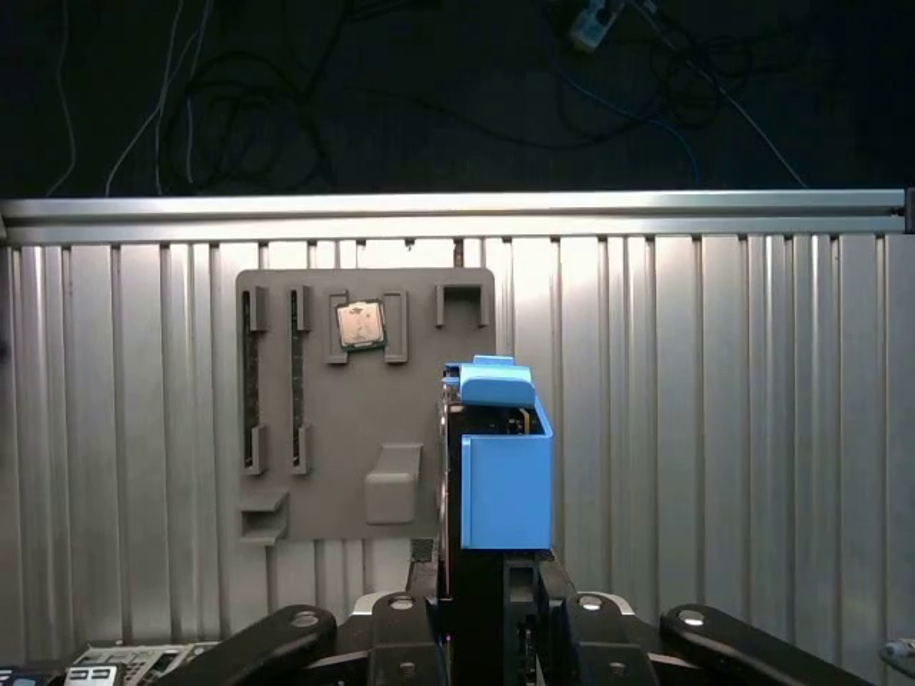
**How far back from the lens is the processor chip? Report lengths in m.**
0.444 meters

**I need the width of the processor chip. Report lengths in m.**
0.035 meters

